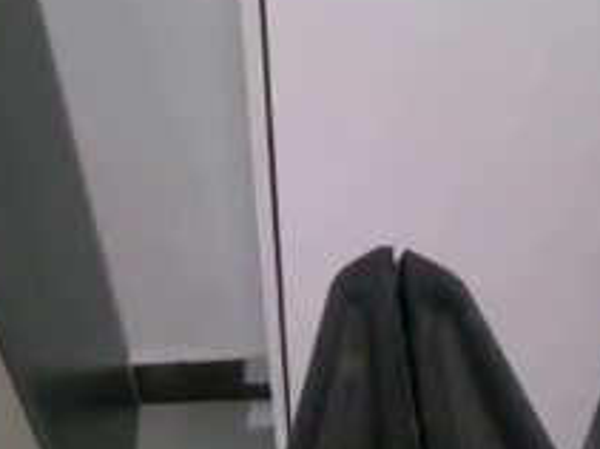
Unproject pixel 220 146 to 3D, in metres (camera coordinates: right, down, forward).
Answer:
(-0.079, -0.075, 0.932)

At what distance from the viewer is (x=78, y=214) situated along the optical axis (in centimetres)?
89.7

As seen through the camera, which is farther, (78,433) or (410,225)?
(78,433)

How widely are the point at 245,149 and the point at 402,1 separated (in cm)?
45.2

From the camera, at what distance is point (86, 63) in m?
0.865

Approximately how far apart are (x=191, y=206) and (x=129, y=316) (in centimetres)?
19.4

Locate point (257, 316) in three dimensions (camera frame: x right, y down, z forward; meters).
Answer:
(-0.051, 0.111, 1.104)

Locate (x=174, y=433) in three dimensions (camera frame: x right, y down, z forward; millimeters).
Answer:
(-158, 263, 1155)

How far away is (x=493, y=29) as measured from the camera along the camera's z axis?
51.2 cm

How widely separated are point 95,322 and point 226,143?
0.229 meters

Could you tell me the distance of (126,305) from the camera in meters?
1.082

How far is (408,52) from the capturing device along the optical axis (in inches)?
20.38

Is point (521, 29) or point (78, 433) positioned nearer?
point (521, 29)

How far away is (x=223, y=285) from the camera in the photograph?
106.6cm

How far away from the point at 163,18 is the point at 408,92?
14.30 inches

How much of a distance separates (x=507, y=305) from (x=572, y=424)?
0.184m

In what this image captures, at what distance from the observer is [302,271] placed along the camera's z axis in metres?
0.630

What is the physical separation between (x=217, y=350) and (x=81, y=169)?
0.330 metres

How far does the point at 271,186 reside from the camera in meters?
0.573

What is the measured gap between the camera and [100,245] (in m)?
0.995
